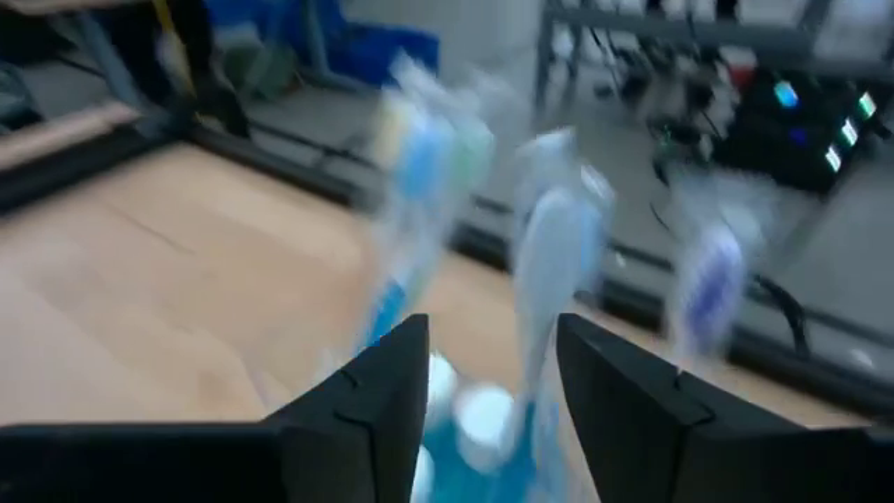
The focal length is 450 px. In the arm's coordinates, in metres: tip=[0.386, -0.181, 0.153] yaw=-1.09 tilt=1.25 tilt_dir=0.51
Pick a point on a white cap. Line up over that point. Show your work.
White cap: at (485, 404)
Going straight down, the gripper lands at: (494, 457)
Error right in the picture ~ -0.002 m
Error up in the picture ~ 0.018 m
Picture right, in the arm's axes = (cos(yaw), sin(yaw)) = (cos(-1.09), sin(-1.09)) = (0.462, -0.887)
Picture up, in the arm's axes = (-sin(yaw), cos(yaw)) = (0.887, 0.462)
Move = error right * picture right + error up * picture up = -0.002 * (0.462, -0.887) + 0.018 * (0.887, 0.462) = (0.015, 0.010) m
New position = tip + move = (0.386, -0.181) + (0.015, 0.010) = (0.401, -0.171) m
Distance to move = sqrt(0.015**2 + 0.010**2) = 0.018 m
Lined up already (within 0.02 m)? 0.018 < 0.02, so yes
